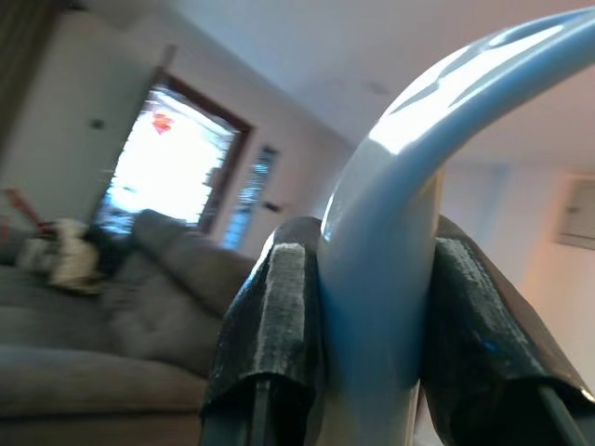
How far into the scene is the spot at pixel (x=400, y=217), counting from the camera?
6.0 centimetres.
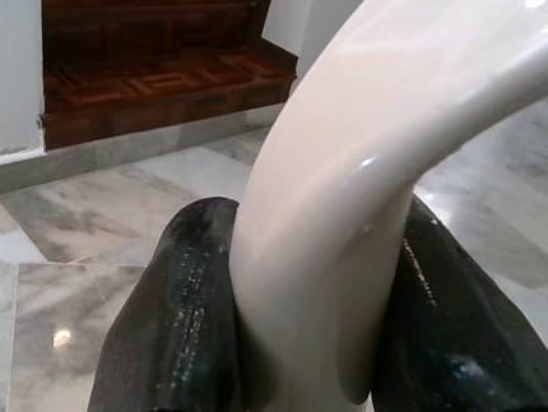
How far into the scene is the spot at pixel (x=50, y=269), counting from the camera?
102.2 centimetres.
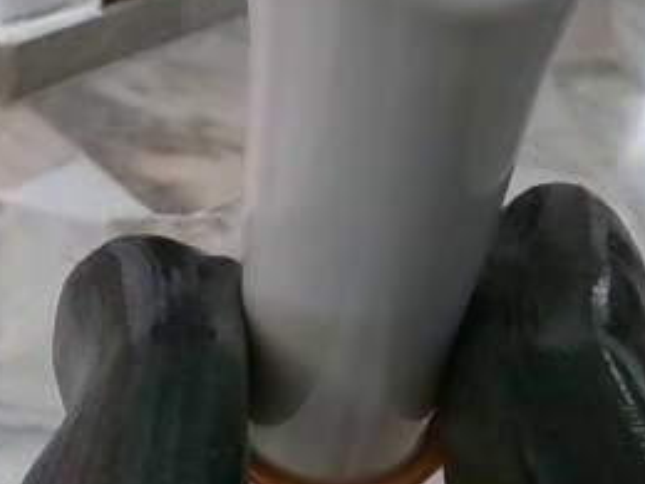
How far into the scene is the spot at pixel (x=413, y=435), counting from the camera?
10.0 centimetres.
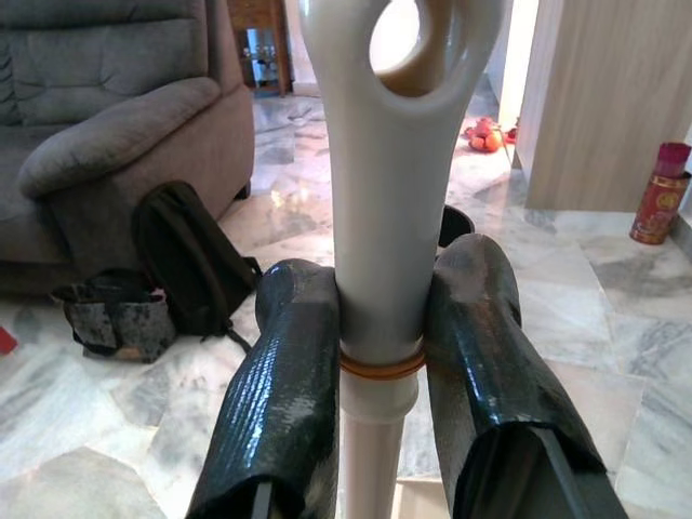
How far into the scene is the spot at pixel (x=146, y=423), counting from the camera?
97.2 centimetres.
